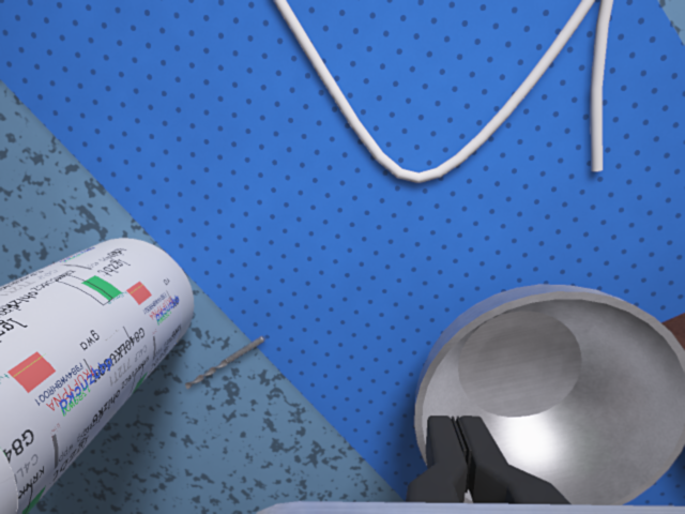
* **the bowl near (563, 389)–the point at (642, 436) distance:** 4 centimetres
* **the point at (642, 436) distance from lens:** 19 centimetres
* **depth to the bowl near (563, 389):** 22 centimetres
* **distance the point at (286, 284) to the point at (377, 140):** 8 centimetres
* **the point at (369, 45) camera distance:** 18 centimetres
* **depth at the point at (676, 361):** 17 centimetres
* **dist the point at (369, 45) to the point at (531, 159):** 8 centimetres
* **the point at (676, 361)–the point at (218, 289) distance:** 19 centimetres
